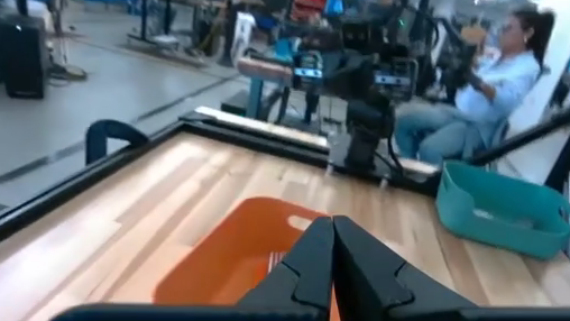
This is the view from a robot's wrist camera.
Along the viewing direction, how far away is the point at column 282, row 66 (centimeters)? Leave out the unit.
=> 174.9
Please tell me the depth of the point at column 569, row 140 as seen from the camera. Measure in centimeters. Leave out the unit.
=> 60.2
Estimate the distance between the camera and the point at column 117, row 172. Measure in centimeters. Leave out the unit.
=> 55.2
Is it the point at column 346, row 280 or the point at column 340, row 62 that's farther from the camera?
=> point at column 340, row 62
